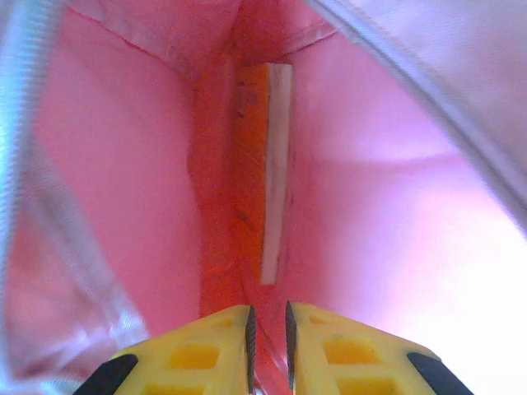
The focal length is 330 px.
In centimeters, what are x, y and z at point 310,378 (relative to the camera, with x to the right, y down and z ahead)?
(0.8, 3.0, 5.6)

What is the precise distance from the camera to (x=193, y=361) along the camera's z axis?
0.231 feet

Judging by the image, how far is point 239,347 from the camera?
0.216 ft

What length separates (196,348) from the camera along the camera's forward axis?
0.229 feet

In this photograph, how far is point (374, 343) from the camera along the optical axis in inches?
2.60

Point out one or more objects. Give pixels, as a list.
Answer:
- book (265,164)

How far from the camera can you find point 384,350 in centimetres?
6.3

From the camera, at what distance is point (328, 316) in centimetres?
7.9

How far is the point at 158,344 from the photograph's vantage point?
6.7 centimetres

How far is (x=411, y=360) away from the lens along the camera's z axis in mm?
59
